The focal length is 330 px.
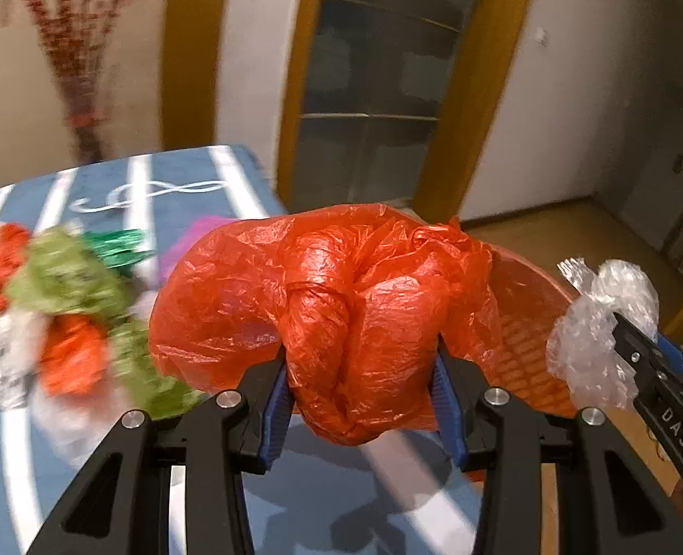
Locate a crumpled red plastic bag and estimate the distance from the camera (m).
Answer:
(344, 300), 0.097 m

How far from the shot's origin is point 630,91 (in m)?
1.908

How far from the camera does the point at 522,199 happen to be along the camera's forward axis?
2.060m

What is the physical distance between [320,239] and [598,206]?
164.51 inches

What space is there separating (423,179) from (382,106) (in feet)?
1.766

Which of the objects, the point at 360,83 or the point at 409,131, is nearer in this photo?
the point at 360,83

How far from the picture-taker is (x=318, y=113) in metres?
1.274

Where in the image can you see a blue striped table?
(55, 480)

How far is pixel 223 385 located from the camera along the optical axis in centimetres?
12.0

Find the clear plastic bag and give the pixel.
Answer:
(598, 325)

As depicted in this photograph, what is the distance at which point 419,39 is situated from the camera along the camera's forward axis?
119.9 cm

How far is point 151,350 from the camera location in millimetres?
120

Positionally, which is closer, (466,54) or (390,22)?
(390,22)

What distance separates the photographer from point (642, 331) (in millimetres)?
129

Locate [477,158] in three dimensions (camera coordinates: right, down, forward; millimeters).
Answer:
(672, -586, 1479)

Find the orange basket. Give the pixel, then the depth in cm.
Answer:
[522, 331], 42.3 cm

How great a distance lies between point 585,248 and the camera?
2.086 metres

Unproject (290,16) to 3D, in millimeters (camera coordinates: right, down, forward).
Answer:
(-154, -702, 696)

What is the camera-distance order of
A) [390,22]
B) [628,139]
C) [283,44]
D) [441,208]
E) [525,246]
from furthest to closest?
[628,139] > [525,246] > [441,208] > [390,22] > [283,44]

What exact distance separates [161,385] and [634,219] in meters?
4.573

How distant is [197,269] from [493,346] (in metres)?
0.119
